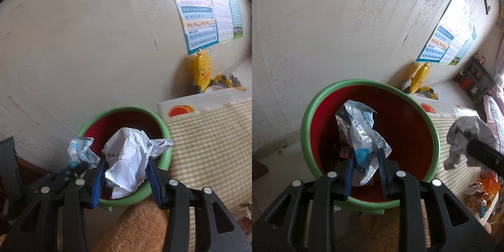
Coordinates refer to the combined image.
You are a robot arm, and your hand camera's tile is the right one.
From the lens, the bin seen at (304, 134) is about 0.139 m away.
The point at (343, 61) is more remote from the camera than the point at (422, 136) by 0.099 m.
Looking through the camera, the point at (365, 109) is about 0.132 m away.
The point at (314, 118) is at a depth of 0.171 m.
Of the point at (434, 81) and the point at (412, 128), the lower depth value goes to the point at (412, 128).
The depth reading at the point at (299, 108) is 0.393 m.
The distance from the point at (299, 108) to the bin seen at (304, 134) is 0.337 m.
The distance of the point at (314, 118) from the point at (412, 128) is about 0.212 m.
